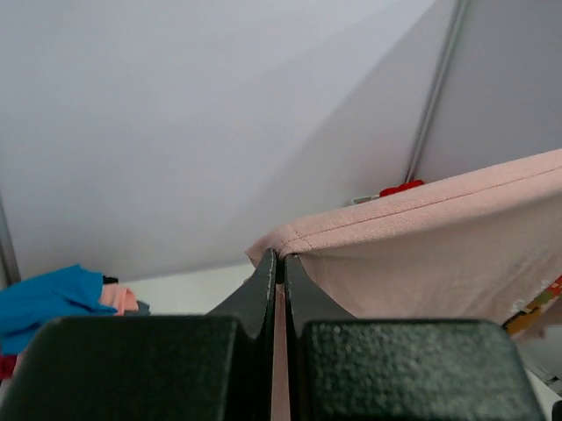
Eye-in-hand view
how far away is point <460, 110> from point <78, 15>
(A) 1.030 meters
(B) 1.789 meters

(A) 1.030 meters

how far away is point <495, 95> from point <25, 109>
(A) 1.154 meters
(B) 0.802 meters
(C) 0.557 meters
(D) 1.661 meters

(A) 1.154 meters

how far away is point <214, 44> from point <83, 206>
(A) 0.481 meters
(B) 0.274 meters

(A) 0.481 meters

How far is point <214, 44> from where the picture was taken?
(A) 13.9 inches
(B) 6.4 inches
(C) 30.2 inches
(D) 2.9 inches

(C) 30.2 inches

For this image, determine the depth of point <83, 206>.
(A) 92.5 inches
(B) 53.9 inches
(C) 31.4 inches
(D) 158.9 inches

(C) 31.4 inches

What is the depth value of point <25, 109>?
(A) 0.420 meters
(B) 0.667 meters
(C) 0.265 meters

(B) 0.667 meters

